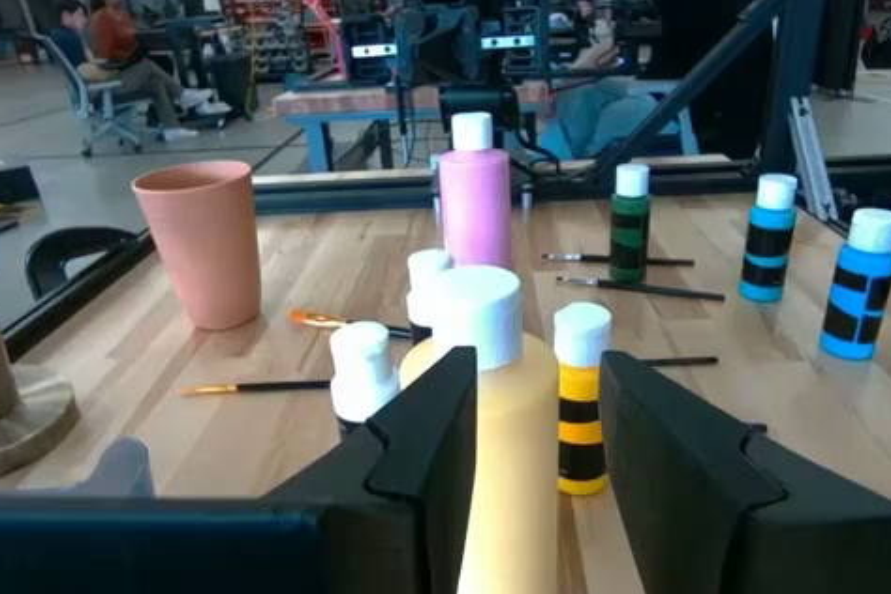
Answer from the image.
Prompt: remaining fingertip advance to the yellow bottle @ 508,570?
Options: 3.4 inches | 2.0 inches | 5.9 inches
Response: 2.0 inches

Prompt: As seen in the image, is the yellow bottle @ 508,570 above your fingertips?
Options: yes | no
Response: no

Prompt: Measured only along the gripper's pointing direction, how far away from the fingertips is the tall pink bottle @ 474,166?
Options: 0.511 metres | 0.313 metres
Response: 0.313 metres

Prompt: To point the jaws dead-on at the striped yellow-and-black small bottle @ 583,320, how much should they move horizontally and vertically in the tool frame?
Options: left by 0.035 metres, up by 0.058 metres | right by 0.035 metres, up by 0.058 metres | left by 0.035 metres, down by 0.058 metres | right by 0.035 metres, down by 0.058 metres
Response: right by 0.035 metres, down by 0.058 metres

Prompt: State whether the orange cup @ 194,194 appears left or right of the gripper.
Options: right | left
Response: left

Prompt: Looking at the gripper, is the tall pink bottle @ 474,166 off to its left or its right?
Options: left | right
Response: left

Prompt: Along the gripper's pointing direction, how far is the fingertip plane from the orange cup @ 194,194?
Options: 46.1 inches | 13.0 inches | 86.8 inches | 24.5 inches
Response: 13.0 inches

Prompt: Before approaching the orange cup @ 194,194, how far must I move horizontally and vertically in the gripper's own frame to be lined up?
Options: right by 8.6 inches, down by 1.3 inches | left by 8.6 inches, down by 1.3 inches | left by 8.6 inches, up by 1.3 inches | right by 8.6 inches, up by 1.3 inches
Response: left by 8.6 inches, down by 1.3 inches

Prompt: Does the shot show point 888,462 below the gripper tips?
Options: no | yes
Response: yes

